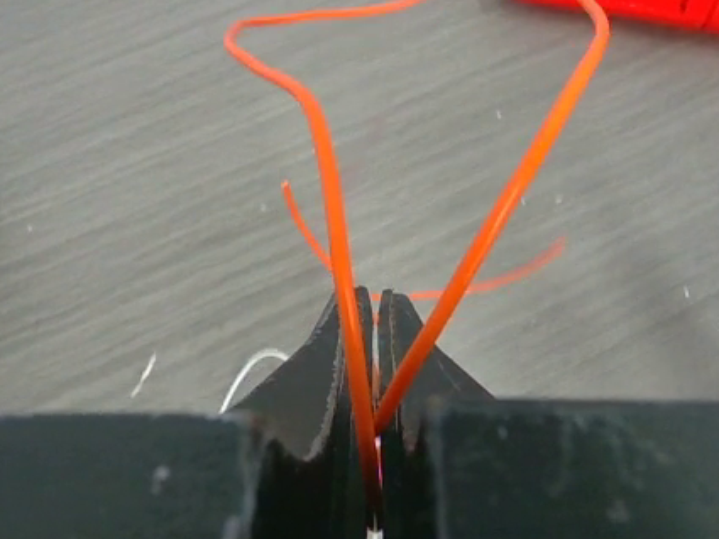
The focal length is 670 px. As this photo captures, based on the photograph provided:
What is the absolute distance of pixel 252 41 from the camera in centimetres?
41.2

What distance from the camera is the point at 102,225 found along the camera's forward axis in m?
0.385

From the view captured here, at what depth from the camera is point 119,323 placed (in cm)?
37.3

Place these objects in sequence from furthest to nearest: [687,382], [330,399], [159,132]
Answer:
1. [159,132]
2. [687,382]
3. [330,399]

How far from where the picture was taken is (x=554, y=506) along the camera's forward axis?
3.2cm

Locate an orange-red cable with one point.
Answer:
[547, 130]

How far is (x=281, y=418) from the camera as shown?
79 millimetres

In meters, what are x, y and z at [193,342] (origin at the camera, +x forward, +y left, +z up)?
(0.371, 0.090, -0.039)

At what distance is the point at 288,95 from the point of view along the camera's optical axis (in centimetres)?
40.4

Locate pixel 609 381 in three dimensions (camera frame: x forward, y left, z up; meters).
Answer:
(0.366, -0.139, -0.062)

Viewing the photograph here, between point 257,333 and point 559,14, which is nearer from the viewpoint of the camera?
point 257,333

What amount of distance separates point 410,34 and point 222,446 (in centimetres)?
41.4

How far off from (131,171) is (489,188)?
8.35 inches

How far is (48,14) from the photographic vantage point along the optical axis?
0.416 m

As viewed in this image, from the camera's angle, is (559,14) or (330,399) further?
(559,14)

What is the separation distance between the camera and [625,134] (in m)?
0.399

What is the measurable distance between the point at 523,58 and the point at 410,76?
74 mm

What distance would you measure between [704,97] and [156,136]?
34.2 cm
